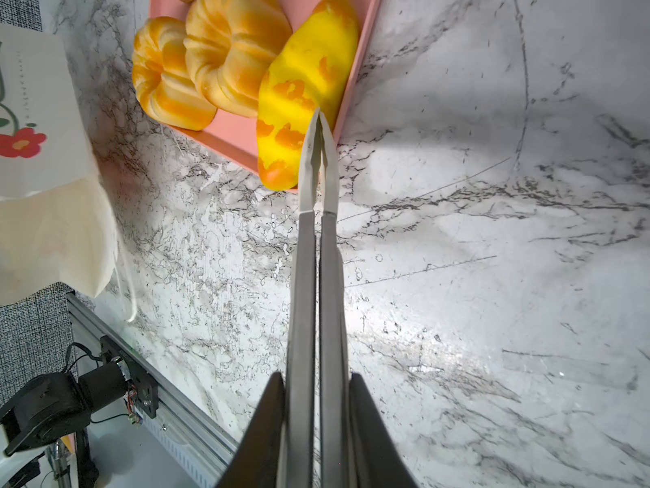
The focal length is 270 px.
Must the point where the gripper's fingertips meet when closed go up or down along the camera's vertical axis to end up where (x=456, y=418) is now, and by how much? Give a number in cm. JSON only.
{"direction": "down", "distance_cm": 6.9}

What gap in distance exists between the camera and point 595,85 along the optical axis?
134 millimetres

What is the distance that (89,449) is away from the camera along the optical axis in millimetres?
759

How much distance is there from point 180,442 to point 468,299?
1.615 ft

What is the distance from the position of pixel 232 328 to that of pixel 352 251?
18.6 centimetres

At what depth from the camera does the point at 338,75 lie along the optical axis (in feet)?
0.582

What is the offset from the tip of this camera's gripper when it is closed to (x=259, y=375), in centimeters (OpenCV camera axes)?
(-7.1, 9.1, 21.4)

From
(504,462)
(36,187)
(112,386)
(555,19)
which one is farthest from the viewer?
(112,386)

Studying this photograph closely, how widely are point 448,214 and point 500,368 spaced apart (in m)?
0.098

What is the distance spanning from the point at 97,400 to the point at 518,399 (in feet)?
1.938

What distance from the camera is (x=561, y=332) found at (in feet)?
0.522

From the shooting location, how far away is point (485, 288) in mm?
175

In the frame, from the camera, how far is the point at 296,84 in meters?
0.175

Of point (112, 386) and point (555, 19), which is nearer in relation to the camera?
point (555, 19)

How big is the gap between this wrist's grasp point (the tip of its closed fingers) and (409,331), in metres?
0.130

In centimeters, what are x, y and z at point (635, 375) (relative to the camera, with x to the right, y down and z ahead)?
(16.0, 6.3, 14.6)

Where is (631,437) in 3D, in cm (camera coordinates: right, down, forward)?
(16.3, 9.6, 15.2)

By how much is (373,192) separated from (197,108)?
7.20 inches

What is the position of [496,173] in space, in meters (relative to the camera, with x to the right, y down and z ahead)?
(0.101, -0.039, 0.162)

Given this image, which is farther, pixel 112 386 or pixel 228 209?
pixel 112 386

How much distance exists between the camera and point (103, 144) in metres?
0.426

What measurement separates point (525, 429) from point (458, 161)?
0.536 feet

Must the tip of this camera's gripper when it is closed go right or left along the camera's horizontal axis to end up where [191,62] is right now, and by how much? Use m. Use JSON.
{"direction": "left", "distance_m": 0.104}

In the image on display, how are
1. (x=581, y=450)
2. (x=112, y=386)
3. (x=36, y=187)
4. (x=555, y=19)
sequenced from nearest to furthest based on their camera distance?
(x=555, y=19) < (x=581, y=450) < (x=36, y=187) < (x=112, y=386)

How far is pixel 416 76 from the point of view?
174 mm

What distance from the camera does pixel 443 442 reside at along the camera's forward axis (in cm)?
20.8

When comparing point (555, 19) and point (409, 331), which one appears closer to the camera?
point (555, 19)
